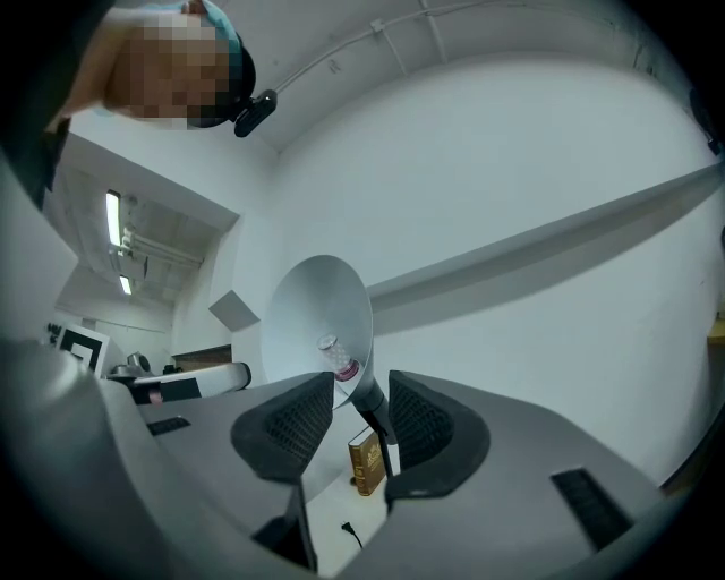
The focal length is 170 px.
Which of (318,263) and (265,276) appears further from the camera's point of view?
(265,276)

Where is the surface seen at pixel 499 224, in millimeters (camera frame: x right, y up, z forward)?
(383, 174, 387)

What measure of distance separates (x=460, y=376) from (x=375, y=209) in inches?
25.71

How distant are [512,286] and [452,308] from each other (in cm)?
21.6

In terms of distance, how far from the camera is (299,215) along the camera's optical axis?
83.8 centimetres

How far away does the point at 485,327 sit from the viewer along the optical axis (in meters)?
0.471

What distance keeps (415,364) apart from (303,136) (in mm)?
1892

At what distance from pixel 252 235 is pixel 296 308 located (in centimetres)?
92.2

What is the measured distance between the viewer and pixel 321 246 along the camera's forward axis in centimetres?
69.7

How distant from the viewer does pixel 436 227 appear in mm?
478

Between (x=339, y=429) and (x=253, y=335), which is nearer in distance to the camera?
(x=339, y=429)

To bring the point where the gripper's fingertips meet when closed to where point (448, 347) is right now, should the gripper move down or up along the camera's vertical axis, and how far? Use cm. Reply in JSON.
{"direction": "down", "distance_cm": 14.5}

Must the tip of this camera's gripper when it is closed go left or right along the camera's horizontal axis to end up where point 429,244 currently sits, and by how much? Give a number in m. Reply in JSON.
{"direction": "right", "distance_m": 0.208}

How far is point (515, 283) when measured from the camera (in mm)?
448

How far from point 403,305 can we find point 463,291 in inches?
8.57

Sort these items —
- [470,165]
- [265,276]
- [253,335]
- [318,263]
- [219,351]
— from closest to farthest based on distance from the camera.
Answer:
[318,263] → [470,165] → [253,335] → [265,276] → [219,351]

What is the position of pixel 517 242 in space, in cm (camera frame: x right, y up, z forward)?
(47.3, 13.5, 40.8)

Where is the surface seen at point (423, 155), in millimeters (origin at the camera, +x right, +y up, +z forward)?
(245, 522, 561)

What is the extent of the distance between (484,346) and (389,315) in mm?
347

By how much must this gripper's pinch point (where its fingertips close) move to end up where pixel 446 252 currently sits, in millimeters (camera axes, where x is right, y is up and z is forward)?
(246, 152, 340)

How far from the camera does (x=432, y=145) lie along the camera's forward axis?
551 millimetres

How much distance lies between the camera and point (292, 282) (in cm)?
17.4

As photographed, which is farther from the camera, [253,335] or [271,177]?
[271,177]

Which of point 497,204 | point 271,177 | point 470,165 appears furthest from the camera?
point 271,177

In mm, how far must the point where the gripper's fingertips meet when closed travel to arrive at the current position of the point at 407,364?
539

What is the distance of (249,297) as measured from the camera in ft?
2.429

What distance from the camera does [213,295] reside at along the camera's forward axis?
0.815 meters
